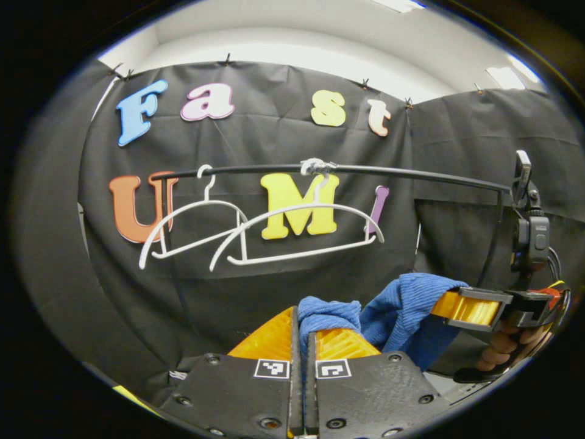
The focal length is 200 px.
depth reading for the black rail at (404, 174) (centimetres)	29.2
the point at (406, 214) range from camera (centimetres)	96.8
the point at (328, 142) distance to camera (centimetres)	80.6
greater camera distance (the point at (169, 196), the point at (345, 128))	point at (345, 128)
